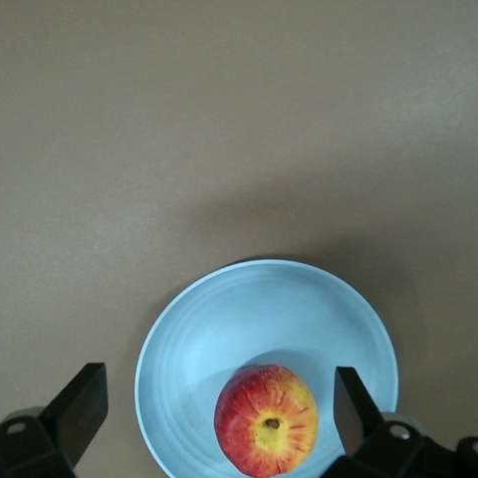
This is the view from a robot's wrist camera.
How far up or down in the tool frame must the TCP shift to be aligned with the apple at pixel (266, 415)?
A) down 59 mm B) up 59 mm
A
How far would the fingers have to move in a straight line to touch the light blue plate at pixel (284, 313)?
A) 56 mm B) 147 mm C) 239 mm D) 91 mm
B
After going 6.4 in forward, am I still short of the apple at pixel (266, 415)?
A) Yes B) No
B
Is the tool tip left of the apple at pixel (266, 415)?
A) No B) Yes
B
